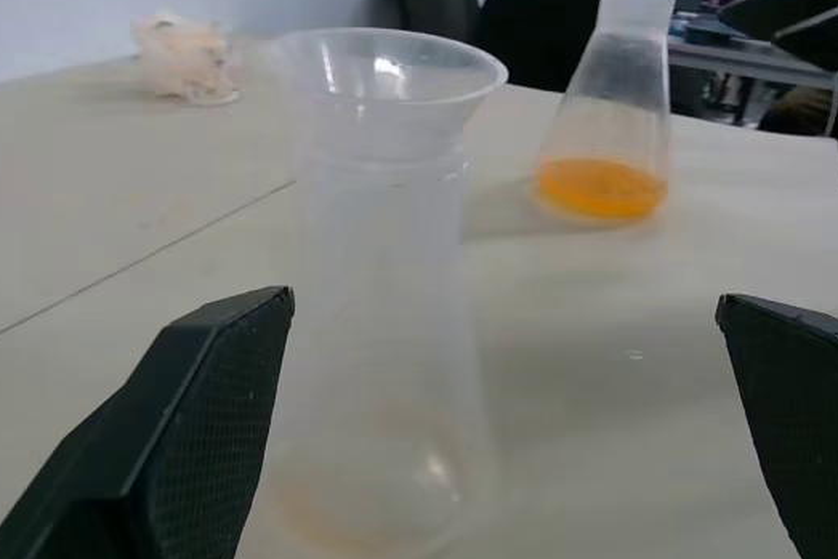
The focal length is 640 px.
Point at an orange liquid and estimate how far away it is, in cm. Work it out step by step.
Position in the image: (585, 186)
Edges: (538, 181), (665, 195)
Size in pixels = sqrt((665 - 538)**2 + (195 - 181)**2) = 128 px
Actual size ~ 9.0 cm
Distance = focal length * actual size / size in pixels = 640 * 9.0 / 128 = 45.0 cm
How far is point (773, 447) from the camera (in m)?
0.086
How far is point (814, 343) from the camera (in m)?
0.077
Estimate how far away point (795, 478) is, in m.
0.080
